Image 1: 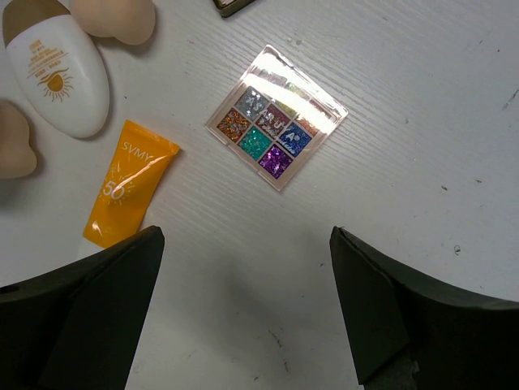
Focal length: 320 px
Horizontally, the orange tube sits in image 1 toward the left.
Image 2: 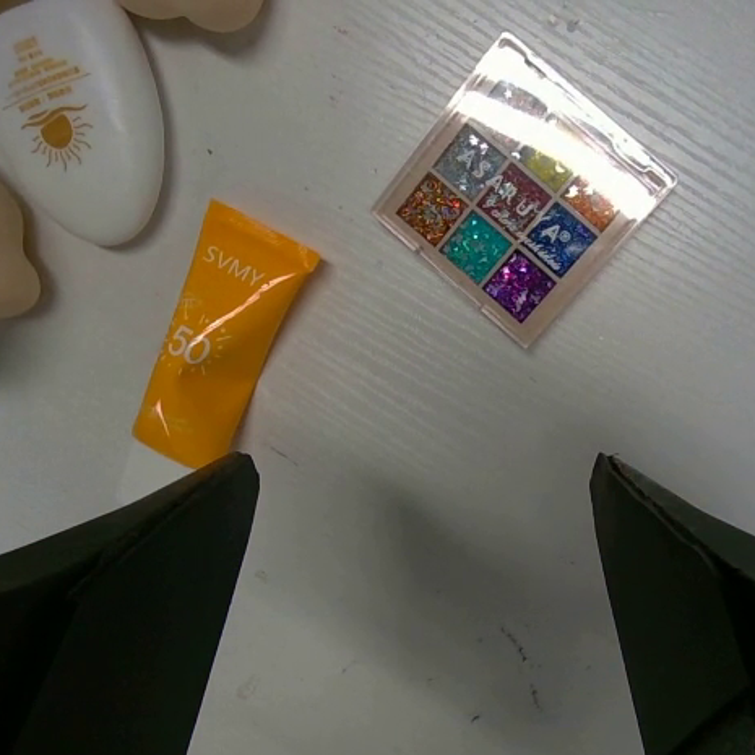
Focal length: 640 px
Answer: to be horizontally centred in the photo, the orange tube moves right.
